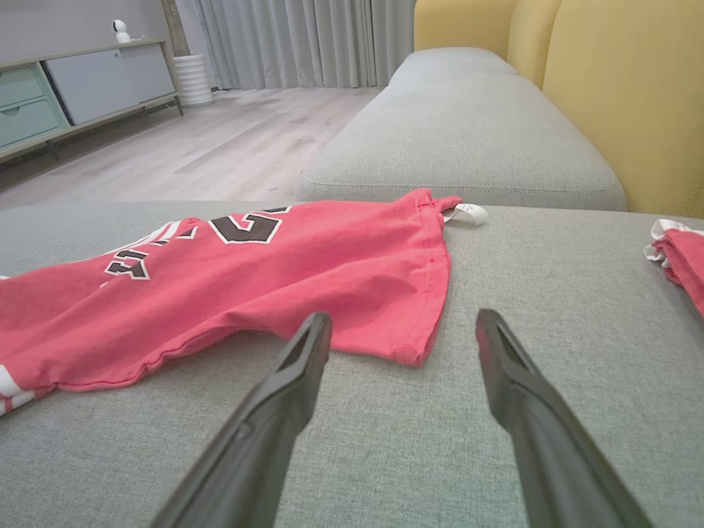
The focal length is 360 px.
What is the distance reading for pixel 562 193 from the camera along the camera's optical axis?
1.682 ft

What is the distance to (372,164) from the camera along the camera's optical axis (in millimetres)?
614

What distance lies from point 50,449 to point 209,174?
1.690 meters

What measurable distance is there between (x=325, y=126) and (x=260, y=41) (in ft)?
6.101

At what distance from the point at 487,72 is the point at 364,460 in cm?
143.3

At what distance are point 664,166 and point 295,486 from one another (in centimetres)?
63.5

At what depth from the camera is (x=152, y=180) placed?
1.753 m

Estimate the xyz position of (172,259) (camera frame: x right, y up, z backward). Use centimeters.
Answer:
(-12.5, 0.3, -27.1)

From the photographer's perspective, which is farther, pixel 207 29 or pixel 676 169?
pixel 207 29

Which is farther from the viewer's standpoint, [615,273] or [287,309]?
[615,273]

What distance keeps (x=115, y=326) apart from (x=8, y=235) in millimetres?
336

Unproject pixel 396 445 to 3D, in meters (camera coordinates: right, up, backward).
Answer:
(0.022, -0.090, -0.171)

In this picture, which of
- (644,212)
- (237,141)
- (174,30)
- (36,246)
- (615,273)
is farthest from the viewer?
(174,30)

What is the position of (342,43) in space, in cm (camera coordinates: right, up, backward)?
(-7.1, 196.2, -338.4)

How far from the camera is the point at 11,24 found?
2076 millimetres

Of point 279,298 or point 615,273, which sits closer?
point 279,298

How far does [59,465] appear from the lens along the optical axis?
7.54 inches

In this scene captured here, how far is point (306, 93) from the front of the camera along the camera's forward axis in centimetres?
337.2

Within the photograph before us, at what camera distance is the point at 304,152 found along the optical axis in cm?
191.2

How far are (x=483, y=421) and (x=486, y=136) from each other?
0.589 meters

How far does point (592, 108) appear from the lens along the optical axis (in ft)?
2.563

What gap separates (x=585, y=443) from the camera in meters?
0.057

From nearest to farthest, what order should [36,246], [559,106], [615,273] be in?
1. [615,273]
2. [36,246]
3. [559,106]
